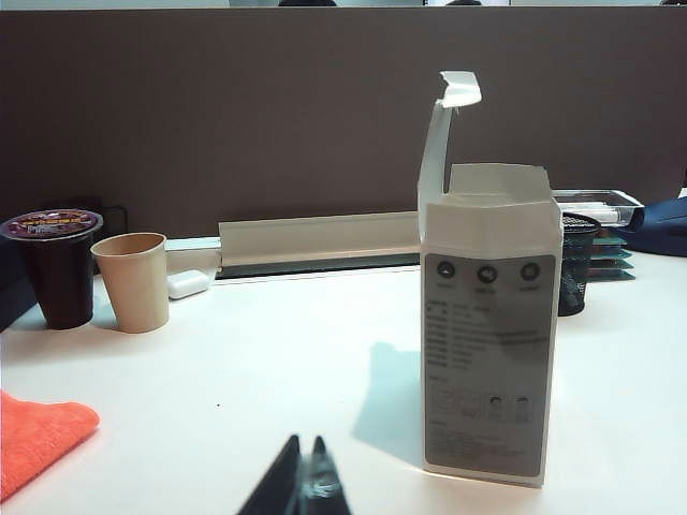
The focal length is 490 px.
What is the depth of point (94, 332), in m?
0.532
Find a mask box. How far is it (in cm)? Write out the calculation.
Location: (493, 323)
Edge pixels: (421, 279), (558, 279)
Size in the image = 558 - 421 = 137 px
Actual size: about 7.6 cm
Distance = focal length * actual size / size in the image = 490 * 7.6 / 137 = 27.2 cm
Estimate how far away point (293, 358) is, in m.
0.473
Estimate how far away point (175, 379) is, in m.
0.446
